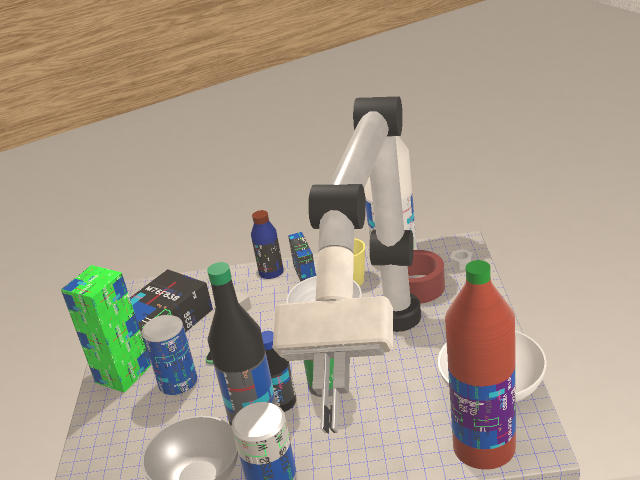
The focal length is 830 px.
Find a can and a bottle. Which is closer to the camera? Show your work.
Can: at (263, 442), depth ≈ 110.3 cm
Bottle: at (266, 246), depth ≈ 156.4 cm
Comparison: 110.3 < 156.4
Closer: can
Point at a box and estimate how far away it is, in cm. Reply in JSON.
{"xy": [302, 256], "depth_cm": 152.3}
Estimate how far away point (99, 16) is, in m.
4.42
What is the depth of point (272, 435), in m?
1.10
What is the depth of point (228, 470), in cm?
114.1
